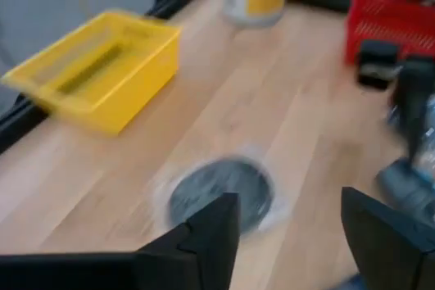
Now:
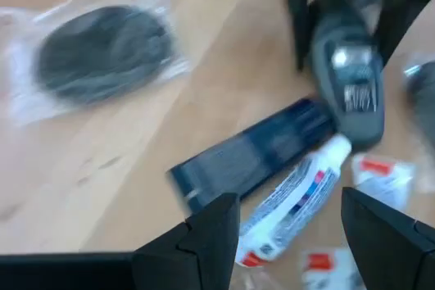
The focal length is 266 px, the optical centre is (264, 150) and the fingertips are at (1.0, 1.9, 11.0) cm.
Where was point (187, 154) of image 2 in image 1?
out of view
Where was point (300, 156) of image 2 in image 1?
out of view
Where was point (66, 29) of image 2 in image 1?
[189, 179]
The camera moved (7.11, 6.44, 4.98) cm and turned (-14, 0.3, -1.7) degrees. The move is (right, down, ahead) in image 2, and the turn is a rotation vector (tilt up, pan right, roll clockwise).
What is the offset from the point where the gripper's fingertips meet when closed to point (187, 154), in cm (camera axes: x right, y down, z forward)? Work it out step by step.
Same point in image 1: out of view, so can't triangulate
Depth ≈ 17.3 cm
Right of the camera = (x - centre x) * depth / focal length = (187 - 264) * 17.3 / 266 = -5.0 cm
Down from the camera = (y - centre y) * depth / focal length = (154 - 150) * 17.3 / 266 = 0.3 cm
Offset = (right, down, depth) - fingertips = (-5.0, 0.3, 17.3) - (1.0, 1.9, 11.0) = (-6.0, -1.6, 6.3) cm
Between the fingers? no
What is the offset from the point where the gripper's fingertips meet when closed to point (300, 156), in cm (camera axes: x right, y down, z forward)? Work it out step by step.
Same point in image 1: out of view, so can't triangulate
Depth ≈ 16.5 cm
Right of the camera = (x - centre x) * depth / focal length = (300 - 264) * 16.5 / 266 = 2.2 cm
Down from the camera = (y - centre y) * depth / focal length = (156 - 150) * 16.5 / 266 = 0.4 cm
Offset = (right, down, depth) - fingertips = (2.2, 0.4, 16.5) - (1.0, 1.9, 11.0) = (1.2, -1.5, 5.5) cm
Between the fingers? no
